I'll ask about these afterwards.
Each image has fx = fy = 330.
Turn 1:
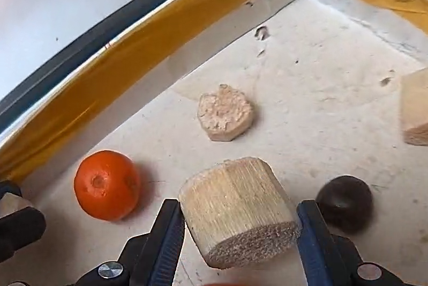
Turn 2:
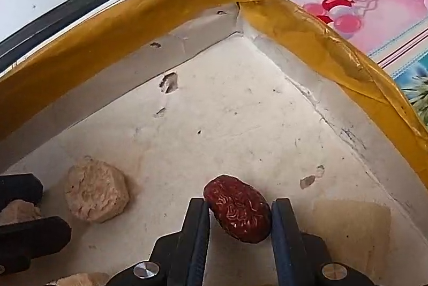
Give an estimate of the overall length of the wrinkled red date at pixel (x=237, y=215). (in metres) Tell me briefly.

Best guess, 0.030 meters.

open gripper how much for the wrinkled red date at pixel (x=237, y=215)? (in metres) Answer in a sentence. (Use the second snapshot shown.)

That'd be about 0.019 meters.

